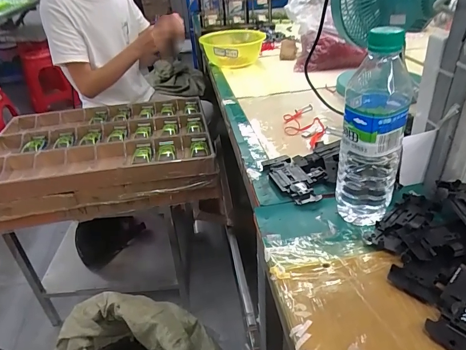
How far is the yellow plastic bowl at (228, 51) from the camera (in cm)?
106.8
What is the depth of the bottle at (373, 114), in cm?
39.4
